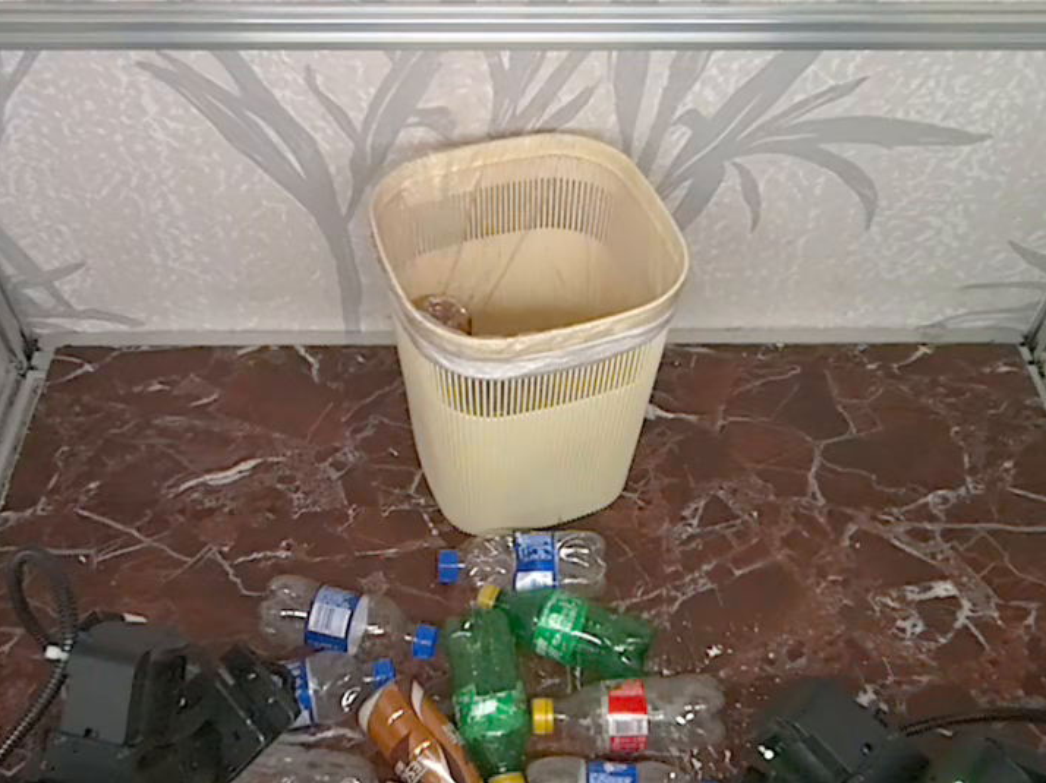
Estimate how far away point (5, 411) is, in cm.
124.0
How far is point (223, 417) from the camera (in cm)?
117.6
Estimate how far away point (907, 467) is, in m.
1.136
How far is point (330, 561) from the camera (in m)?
1.055
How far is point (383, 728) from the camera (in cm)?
88.6
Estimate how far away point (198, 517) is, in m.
1.090
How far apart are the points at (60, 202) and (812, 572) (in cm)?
85.8
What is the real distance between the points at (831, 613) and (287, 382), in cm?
62.5
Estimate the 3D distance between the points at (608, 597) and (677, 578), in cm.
7.4
